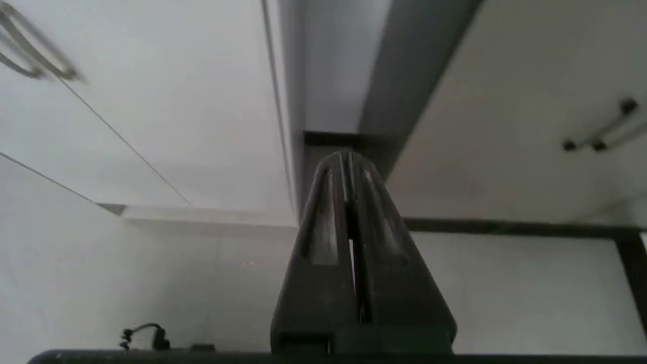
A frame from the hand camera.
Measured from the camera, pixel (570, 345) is 1.010 meters away.
